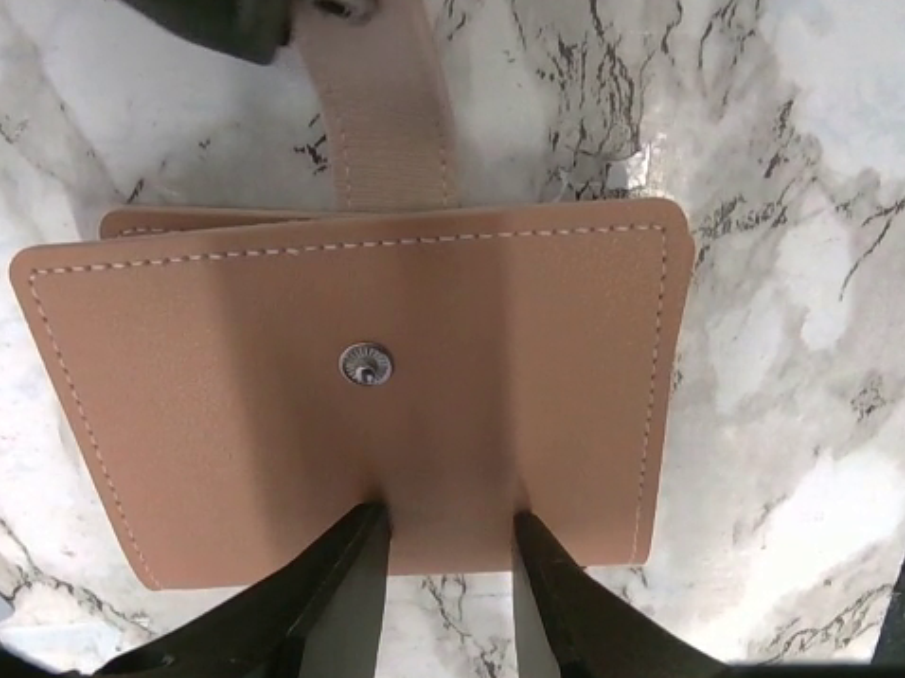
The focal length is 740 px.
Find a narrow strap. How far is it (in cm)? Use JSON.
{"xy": [375, 69], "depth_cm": 11.9}
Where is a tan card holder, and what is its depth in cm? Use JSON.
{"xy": [527, 324], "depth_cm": 12.1}
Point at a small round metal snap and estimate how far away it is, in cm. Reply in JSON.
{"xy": [366, 364], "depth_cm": 12.5}
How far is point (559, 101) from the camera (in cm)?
12.3
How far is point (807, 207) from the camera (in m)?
0.133
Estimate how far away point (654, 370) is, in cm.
12.7
